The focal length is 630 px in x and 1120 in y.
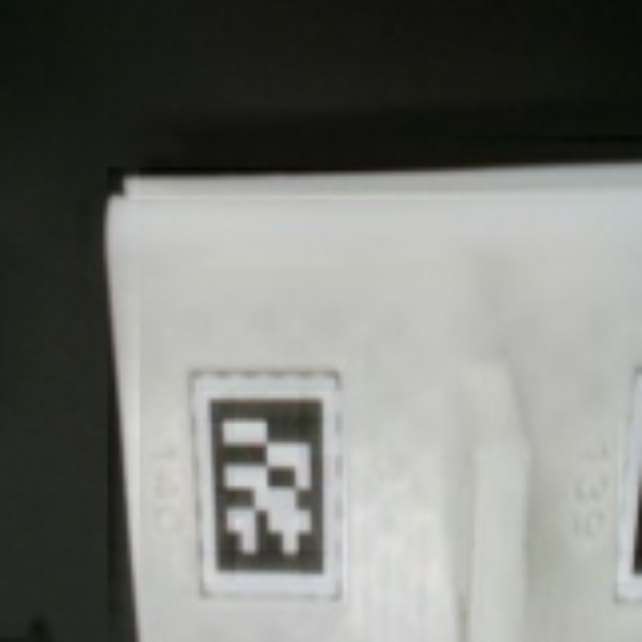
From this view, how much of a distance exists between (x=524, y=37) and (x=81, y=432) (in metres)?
0.093

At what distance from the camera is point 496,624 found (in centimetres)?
9.4

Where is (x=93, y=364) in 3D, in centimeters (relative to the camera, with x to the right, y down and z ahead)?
(-4.4, 0.5, 12.4)

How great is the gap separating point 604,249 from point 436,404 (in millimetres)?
30

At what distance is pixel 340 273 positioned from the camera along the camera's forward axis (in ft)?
0.339

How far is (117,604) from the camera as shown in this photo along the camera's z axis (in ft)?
0.439

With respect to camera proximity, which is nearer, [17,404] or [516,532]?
[516,532]

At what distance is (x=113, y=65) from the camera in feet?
0.369

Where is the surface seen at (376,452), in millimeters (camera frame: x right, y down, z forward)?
(10, 13, 108)

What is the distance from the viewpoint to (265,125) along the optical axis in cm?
11.2

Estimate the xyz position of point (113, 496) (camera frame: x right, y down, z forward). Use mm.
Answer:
(-42, 20, 129)

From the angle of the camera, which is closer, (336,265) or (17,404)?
(336,265)

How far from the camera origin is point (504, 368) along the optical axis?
0.336ft

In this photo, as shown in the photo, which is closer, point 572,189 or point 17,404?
point 572,189

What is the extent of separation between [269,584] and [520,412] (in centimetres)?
4.8

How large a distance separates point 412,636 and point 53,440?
0.074m

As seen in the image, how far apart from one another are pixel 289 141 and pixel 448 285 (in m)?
0.032

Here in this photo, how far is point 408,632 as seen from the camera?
0.114 m

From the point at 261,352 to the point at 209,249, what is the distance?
0.013 m

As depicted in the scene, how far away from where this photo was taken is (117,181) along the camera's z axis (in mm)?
116

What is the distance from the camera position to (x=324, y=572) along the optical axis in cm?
11.3
